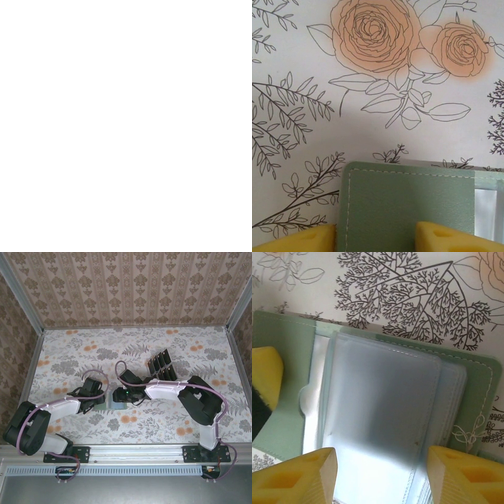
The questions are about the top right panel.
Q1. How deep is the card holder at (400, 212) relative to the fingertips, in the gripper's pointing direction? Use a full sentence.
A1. The card holder at (400, 212) lies ahead of the gripper tips, along the gripper axis, by 0.6 cm.

